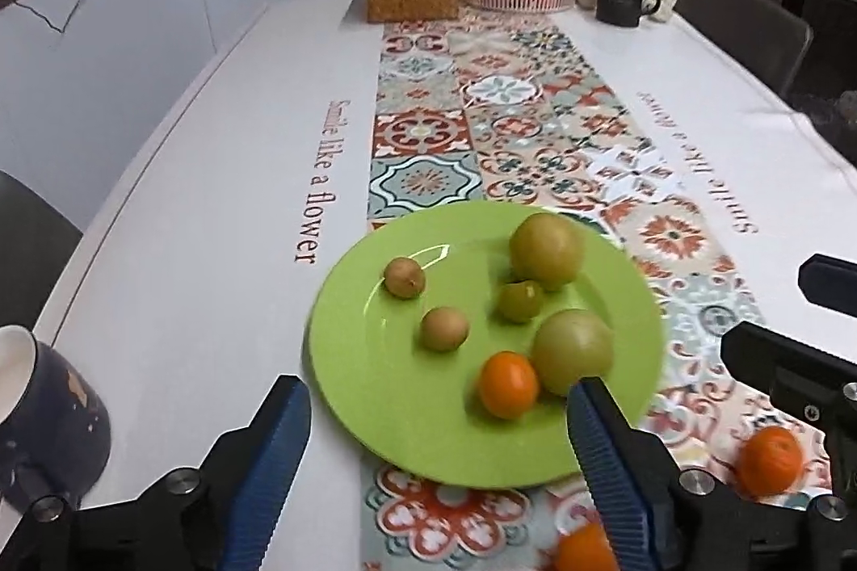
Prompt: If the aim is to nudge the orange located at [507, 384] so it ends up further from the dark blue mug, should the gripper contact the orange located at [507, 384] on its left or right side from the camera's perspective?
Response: left

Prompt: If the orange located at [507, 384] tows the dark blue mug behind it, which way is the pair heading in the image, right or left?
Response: right

